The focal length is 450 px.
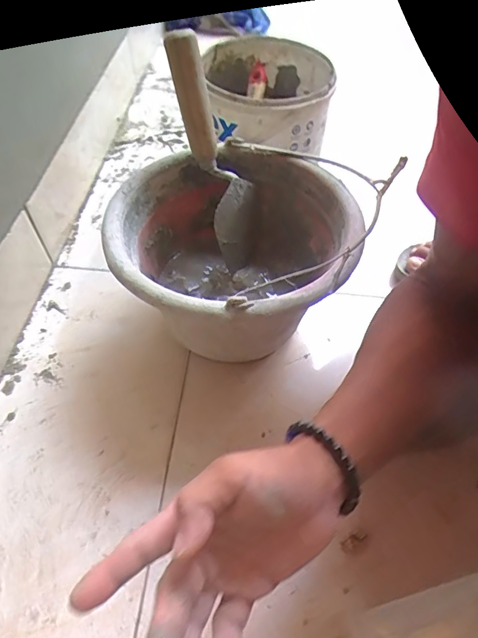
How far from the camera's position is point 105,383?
49.6 cm

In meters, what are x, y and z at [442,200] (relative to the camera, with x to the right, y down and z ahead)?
(0.168, -0.097, 0.374)

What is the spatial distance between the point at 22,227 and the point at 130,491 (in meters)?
0.32

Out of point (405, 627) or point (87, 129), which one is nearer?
point (405, 627)

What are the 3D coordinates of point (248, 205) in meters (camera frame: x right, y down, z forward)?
(0.011, -0.131, 0.522)

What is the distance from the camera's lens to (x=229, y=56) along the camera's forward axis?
0.61 meters

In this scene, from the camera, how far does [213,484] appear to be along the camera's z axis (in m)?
0.25

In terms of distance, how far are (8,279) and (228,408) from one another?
286 millimetres

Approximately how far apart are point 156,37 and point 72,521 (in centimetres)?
92.4

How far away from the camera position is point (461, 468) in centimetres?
45.7

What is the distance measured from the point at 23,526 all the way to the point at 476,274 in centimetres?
45.8

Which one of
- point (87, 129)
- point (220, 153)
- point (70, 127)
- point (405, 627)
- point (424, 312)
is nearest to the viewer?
point (405, 627)

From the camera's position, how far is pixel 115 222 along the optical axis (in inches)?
17.18

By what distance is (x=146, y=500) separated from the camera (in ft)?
1.39

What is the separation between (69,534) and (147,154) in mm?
575

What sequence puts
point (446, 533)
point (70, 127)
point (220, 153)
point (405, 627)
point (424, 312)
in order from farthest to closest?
point (70, 127) > point (220, 153) > point (446, 533) > point (424, 312) > point (405, 627)

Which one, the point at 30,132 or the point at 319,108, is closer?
the point at 30,132

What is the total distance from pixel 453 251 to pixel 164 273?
0.31 metres

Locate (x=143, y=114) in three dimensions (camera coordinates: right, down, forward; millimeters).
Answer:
(-175, -375, 829)

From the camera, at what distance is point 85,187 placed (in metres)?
0.72

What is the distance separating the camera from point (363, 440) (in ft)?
1.00

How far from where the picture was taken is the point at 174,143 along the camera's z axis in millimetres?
770

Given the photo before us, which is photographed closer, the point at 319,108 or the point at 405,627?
the point at 405,627
